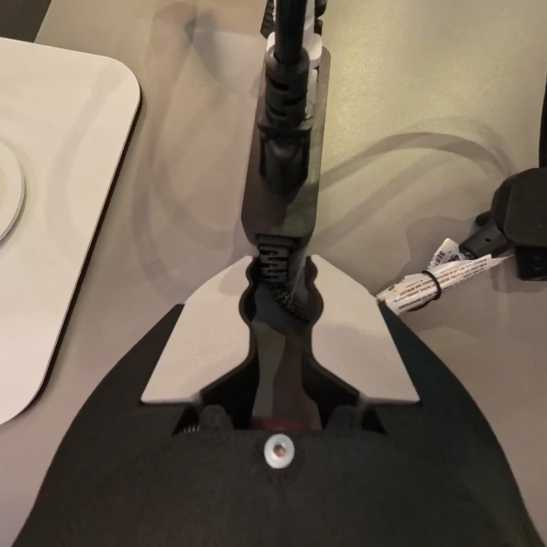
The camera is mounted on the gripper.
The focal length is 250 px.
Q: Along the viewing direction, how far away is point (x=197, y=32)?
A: 0.178 m
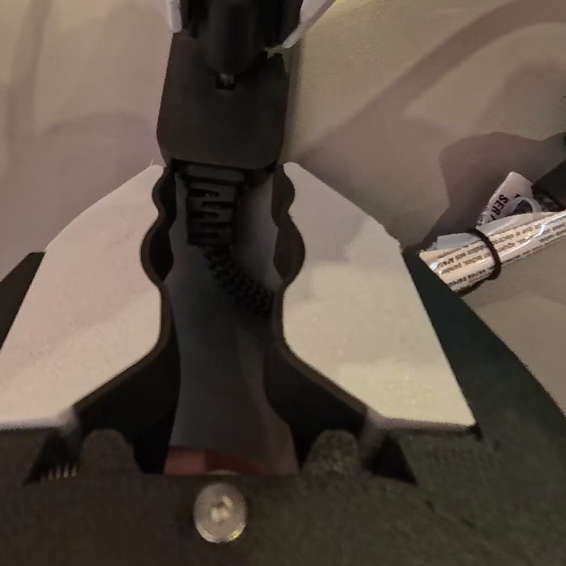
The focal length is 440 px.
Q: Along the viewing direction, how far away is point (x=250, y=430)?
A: 0.145 m
